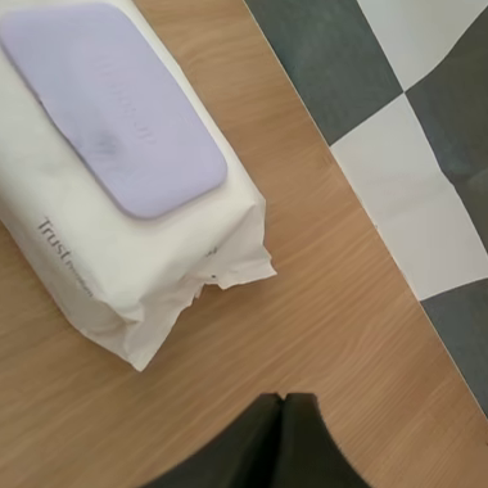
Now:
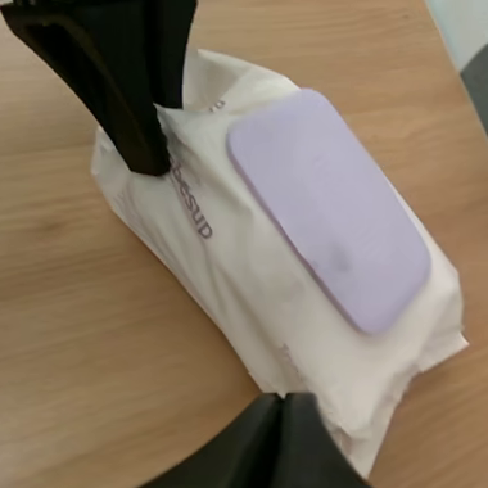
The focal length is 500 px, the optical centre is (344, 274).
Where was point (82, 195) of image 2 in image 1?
out of view
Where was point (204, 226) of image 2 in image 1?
moved
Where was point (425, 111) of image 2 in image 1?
[204, 26]
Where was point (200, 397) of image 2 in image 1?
out of view
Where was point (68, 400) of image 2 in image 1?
out of view
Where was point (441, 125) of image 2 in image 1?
[223, 41]
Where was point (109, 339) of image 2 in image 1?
out of view
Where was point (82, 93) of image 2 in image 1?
out of view
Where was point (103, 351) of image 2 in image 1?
out of view
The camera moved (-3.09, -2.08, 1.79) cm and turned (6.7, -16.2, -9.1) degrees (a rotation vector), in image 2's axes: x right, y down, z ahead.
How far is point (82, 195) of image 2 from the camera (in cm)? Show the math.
Same point in image 1: out of view, so can't triangulate
Depth: about 26.3 cm
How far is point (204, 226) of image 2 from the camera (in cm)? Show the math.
Same point in image 1: it moved, so can't triangulate
Depth: about 21.4 cm
